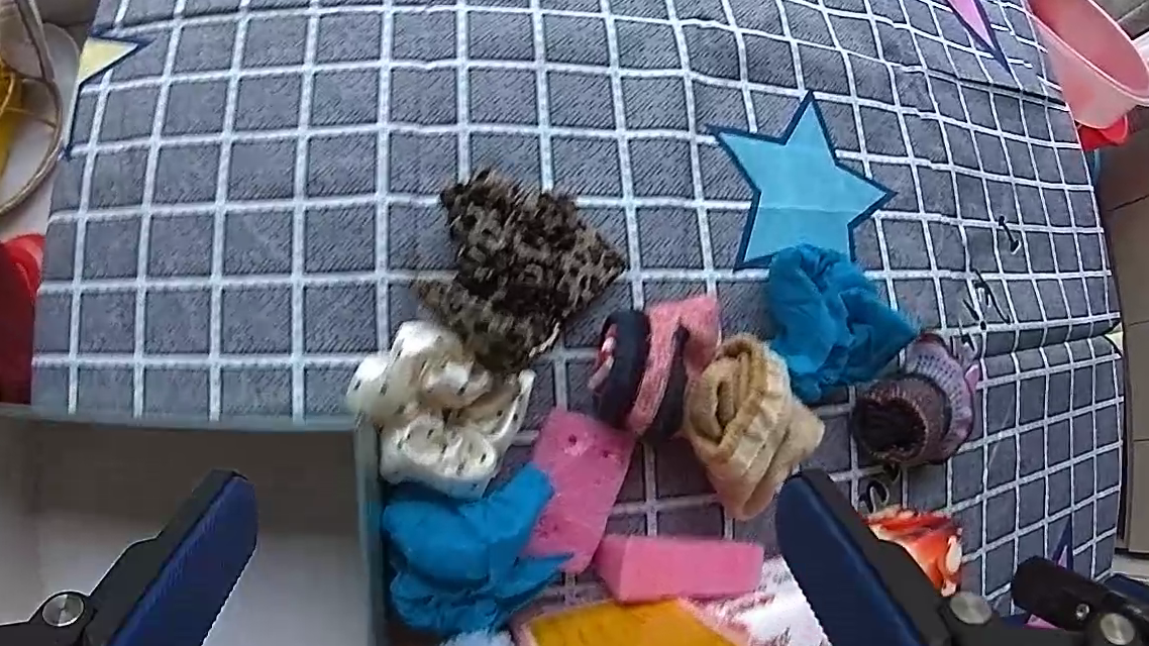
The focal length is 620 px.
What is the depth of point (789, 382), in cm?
26.1
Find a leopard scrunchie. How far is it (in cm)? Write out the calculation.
Location: (522, 266)
Opposite edges: (441, 192), (568, 325)
Apparent span = √((568 - 441)² + (325 - 192)²) = 184 px
True span ≈ 8.3 cm
Depth = focal length · true span / apparent span = 620 · 8.3 / 184 = 28.0 cm
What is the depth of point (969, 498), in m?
0.316
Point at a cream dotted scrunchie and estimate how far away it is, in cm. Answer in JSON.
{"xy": [436, 401], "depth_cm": 24.8}
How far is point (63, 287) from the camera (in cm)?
26.7
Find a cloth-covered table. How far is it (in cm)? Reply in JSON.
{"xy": [532, 13], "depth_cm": 32.7}
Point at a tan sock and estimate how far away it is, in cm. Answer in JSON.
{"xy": [749, 419], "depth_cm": 24.8}
